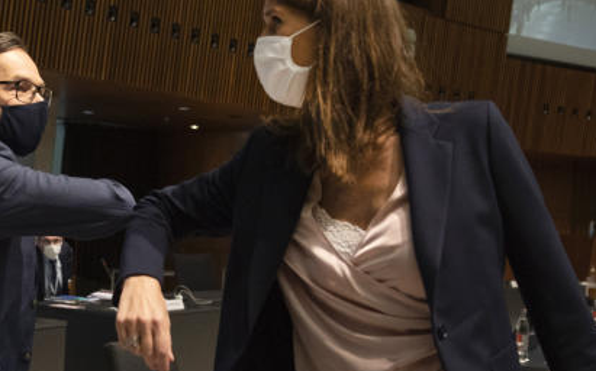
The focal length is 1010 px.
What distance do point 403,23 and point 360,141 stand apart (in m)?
0.20

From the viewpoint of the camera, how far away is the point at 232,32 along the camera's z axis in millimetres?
9930

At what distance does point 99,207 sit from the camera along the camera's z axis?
66.7 inches

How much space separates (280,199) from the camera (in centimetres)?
138

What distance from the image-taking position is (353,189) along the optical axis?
4.61 feet

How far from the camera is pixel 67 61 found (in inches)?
323

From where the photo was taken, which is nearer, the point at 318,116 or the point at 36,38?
the point at 318,116

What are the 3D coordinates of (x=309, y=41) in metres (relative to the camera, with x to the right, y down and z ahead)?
(0.01, -0.19, 1.39)

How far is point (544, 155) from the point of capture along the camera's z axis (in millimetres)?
15310

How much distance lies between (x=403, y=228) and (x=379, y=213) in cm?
5

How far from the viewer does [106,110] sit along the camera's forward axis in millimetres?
11488

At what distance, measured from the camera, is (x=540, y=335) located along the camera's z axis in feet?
4.61

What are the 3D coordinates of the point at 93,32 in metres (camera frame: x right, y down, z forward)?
(-1.70, -1.27, 8.41)

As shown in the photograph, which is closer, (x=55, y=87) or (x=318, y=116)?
(x=318, y=116)

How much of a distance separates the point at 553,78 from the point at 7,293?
13.1 metres

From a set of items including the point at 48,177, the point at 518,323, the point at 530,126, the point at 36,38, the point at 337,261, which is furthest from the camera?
the point at 530,126

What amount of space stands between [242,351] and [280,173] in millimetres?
254

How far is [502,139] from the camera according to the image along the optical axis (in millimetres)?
1386

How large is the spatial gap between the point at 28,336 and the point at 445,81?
1132 centimetres

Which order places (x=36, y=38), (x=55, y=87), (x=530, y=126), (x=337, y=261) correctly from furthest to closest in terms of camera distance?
(x=530, y=126)
(x=55, y=87)
(x=36, y=38)
(x=337, y=261)

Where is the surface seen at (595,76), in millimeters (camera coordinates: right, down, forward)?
(4140, -1505, 14606)

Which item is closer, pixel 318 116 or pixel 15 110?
pixel 318 116

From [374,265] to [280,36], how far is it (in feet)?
1.13
